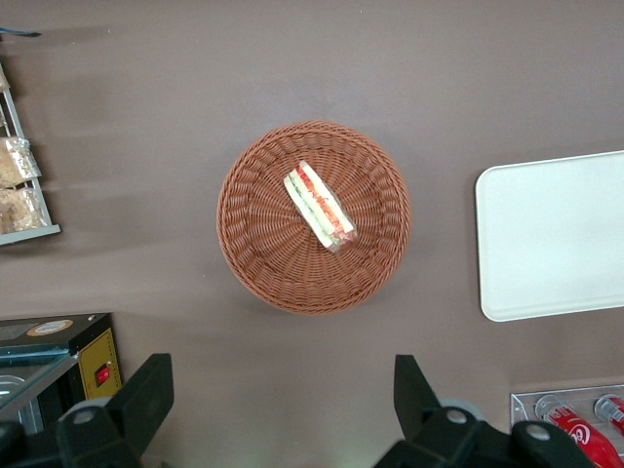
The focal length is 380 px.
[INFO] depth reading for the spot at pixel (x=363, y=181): 23.6 inches
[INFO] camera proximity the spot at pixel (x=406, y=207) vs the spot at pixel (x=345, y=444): The spot at pixel (x=406, y=207)
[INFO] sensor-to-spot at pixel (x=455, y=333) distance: 26.0 inches
